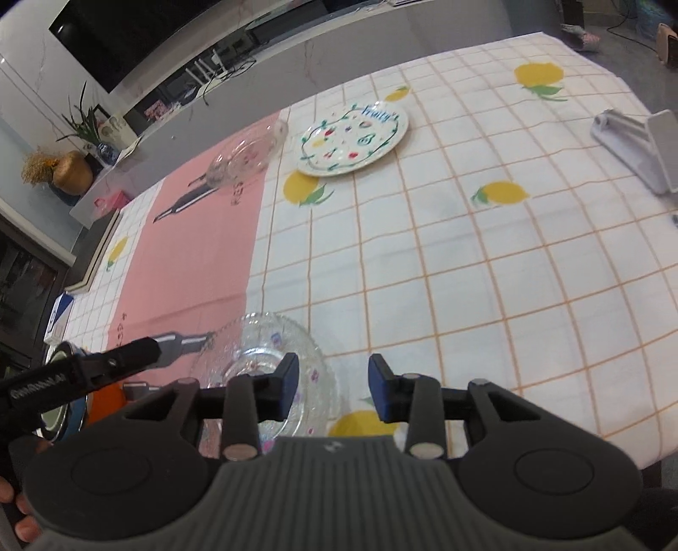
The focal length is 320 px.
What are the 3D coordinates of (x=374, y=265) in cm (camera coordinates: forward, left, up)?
(25.9, -3.3, 1.6)

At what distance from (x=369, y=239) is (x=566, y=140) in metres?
0.232

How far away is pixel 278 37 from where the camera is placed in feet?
4.173

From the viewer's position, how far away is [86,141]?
60.89 inches

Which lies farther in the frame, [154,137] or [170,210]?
[154,137]

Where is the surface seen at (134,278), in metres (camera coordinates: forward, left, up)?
(0.440, 0.323, 0.012)

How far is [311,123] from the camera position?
0.423 metres

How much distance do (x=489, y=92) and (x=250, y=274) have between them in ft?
1.180

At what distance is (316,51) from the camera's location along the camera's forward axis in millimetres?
1146

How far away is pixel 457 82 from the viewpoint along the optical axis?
13.29 inches

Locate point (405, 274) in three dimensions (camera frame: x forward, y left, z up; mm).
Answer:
(243, -55, 9)

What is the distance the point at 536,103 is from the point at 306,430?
404 mm

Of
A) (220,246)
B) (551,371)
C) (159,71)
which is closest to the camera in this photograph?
(551,371)

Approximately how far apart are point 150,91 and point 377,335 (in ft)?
6.695

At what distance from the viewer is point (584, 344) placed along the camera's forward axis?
0.158 meters

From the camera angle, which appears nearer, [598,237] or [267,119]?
[598,237]

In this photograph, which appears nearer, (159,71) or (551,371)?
(551,371)

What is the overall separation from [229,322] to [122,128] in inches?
80.96

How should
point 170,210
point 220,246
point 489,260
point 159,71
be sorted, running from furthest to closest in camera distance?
1. point 159,71
2. point 170,210
3. point 220,246
4. point 489,260

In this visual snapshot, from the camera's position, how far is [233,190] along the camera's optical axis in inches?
16.46

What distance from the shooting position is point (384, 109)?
350 mm

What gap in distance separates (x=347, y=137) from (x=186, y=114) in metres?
1.472

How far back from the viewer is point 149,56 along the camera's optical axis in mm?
1200
